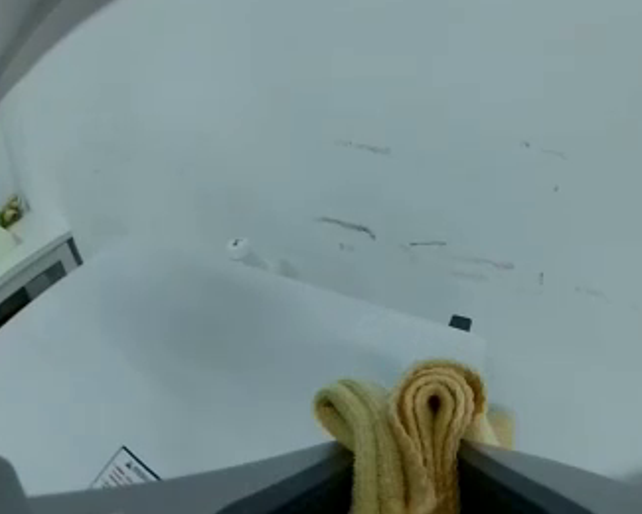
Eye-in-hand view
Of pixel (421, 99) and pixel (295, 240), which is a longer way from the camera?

Pixel (295, 240).

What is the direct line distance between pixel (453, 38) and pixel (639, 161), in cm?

19.9cm.

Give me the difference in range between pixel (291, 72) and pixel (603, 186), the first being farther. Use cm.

13.3cm.

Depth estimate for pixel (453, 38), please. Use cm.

22.2cm.

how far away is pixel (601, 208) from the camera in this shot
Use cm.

19.7cm.

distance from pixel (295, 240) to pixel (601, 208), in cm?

36.8cm.

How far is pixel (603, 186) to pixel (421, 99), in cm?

18.9cm.

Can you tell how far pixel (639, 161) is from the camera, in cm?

16.3cm.

